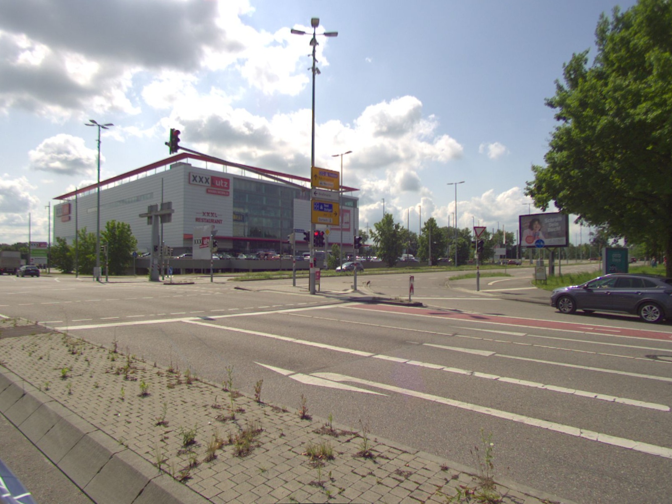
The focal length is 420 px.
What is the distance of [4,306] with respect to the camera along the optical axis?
1346 centimetres

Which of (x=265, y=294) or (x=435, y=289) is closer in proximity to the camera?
(x=265, y=294)

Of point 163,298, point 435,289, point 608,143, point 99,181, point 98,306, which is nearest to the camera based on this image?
point 98,306

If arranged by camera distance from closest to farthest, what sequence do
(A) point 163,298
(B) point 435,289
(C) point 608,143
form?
1. (A) point 163,298
2. (C) point 608,143
3. (B) point 435,289

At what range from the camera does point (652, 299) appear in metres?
13.3

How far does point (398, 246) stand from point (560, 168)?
56.3m

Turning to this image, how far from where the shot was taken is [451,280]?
34184mm

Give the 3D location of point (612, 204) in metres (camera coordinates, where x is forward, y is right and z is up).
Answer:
(22.70, 14.57, 2.45)

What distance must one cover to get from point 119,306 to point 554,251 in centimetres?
3319

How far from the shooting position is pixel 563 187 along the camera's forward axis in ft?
76.2

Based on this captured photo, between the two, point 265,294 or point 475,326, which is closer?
point 475,326

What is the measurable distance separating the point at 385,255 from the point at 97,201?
173ft

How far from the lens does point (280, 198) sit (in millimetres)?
59492

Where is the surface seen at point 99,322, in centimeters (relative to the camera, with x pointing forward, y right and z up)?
(991, -571, -166)

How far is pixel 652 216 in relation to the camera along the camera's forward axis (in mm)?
21518

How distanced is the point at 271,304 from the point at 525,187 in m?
17.4

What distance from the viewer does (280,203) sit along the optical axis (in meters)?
59.5

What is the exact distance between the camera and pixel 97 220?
38070 millimetres

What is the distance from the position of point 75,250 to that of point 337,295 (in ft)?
206

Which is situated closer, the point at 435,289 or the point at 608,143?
the point at 608,143

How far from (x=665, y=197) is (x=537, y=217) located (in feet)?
47.7

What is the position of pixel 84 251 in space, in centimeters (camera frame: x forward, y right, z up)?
(6709, -4120, 5)

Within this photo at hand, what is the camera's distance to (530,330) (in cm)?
1074
